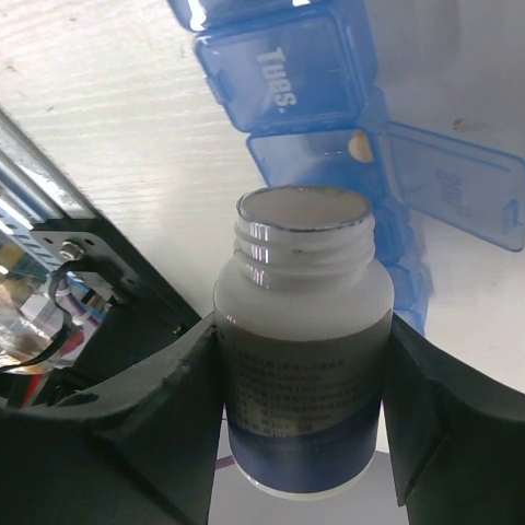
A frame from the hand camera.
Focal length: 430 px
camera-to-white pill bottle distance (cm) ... 10.2
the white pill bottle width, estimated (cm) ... 4.4
